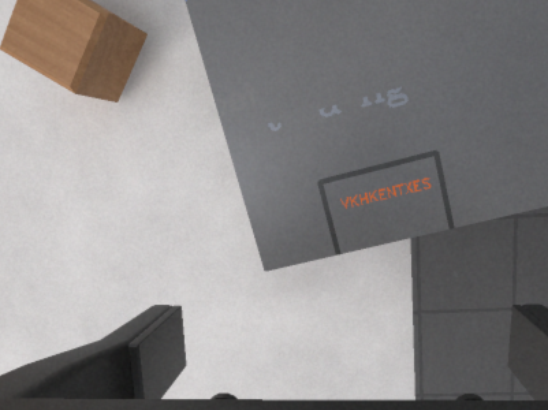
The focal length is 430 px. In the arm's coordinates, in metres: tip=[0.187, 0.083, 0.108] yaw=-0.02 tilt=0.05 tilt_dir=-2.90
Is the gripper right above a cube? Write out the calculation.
Cube: at (71, 38)
Going straight down, the gripper lands at: (351, 286)
Error right in the image: about -0.083 m
Error up in the image: about 0.084 m
Image right, in the arm's axes = (cos(yaw), sin(yaw)) = (cos(-0.02), sin(-0.02)) = (1.000, -0.020)
Image up, in the arm's axes = (-sin(yaw), cos(yaw)) = (0.020, 1.000)
Move = error right * image right + error up * image up = -0.083 * (1.000, -0.020) + 0.084 * (0.020, 1.000) = (-0.081, 0.086) m
New position = tip + move = (0.187, 0.083) + (-0.081, 0.086) = (0.106, 0.169) m
Distance to move = sqrt((-0.081)^2 + 0.086^2) = 0.118 m
Lined up (within 0.02 m)? 0.118 >= 0.02, so no
